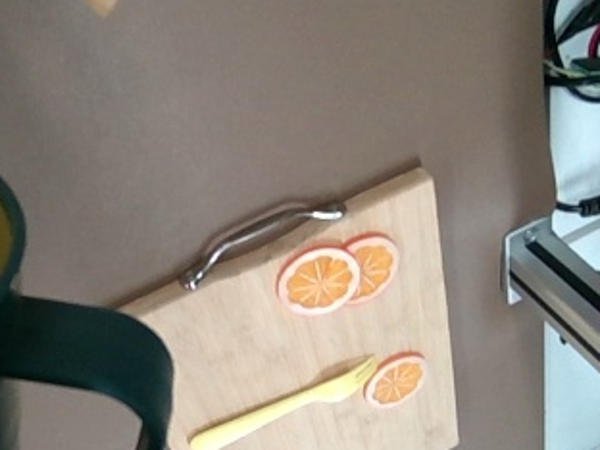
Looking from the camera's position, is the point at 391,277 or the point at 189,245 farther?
the point at 391,277

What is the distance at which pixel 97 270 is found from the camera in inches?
17.80

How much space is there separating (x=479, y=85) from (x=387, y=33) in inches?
3.36

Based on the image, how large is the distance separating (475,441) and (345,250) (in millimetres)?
360

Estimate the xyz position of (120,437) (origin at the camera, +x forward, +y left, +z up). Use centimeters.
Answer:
(54.5, 13.6, -16.1)

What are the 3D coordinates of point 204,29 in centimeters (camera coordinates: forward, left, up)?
(40.0, 5.1, 10.4)

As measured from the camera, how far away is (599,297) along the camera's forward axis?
55.6 centimetres

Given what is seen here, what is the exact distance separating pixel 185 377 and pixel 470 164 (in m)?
0.247

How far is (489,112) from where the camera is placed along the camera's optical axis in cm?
52.1

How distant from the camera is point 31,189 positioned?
0.403 m

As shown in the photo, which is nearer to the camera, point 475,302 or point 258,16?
point 258,16

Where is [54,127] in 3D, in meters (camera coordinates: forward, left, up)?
(0.390, 0.132, 0.053)

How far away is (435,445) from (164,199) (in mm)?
400

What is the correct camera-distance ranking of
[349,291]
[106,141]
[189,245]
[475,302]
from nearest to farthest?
[106,141] → [189,245] → [349,291] → [475,302]

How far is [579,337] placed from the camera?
1.824 feet

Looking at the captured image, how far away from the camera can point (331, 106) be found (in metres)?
0.463

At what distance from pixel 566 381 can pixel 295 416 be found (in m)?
0.327

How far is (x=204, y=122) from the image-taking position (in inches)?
16.91

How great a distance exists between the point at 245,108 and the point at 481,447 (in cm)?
50.0

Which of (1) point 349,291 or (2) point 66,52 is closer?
(2) point 66,52

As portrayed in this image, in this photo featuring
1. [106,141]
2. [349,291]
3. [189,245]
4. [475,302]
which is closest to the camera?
[106,141]

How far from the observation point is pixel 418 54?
470 millimetres

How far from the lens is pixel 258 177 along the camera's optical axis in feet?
1.535
